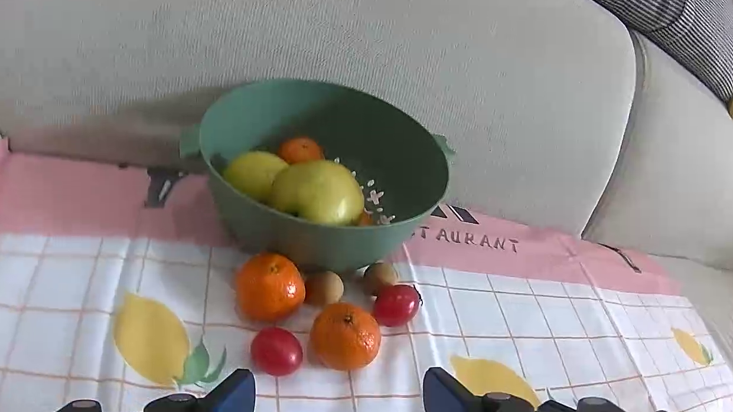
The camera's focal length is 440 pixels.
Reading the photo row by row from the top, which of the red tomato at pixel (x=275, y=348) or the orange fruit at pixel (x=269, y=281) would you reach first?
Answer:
The orange fruit
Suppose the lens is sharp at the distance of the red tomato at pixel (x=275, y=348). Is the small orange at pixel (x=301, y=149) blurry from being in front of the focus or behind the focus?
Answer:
Behind the focus
